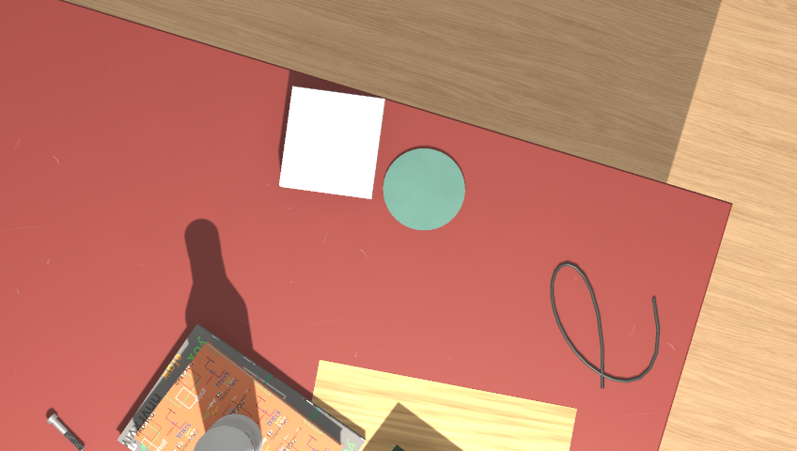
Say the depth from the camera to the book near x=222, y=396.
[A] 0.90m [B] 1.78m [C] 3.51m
[B] 1.78m
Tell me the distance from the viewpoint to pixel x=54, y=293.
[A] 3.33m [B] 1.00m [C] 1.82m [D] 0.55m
[C] 1.82m
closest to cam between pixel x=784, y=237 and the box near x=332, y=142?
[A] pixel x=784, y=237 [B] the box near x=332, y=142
[B] the box near x=332, y=142
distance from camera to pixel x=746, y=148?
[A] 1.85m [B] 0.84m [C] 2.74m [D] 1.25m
[C] 2.74m
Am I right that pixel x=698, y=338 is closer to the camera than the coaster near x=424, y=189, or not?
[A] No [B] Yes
[A] No
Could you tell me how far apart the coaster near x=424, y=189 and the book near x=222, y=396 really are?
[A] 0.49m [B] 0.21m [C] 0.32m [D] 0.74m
[C] 0.32m
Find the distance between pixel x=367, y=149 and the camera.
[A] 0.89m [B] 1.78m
[B] 1.78m
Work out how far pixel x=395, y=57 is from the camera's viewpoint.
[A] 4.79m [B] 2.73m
[B] 2.73m
